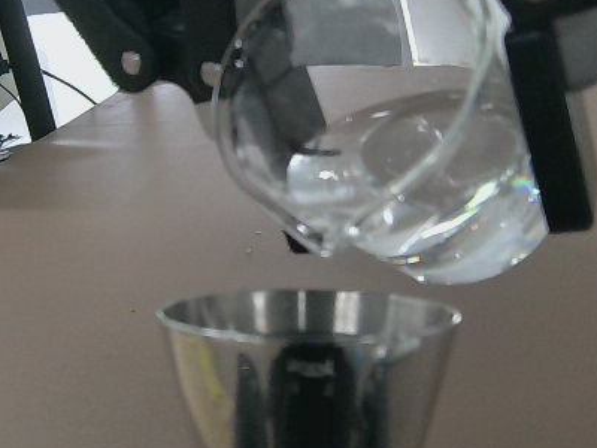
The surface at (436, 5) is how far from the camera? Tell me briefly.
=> 12.3 centimeters or so.
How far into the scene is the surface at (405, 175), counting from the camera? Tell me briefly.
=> 12.7 centimeters or so.
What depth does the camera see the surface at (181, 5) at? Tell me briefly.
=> It's about 14.8 centimeters away.
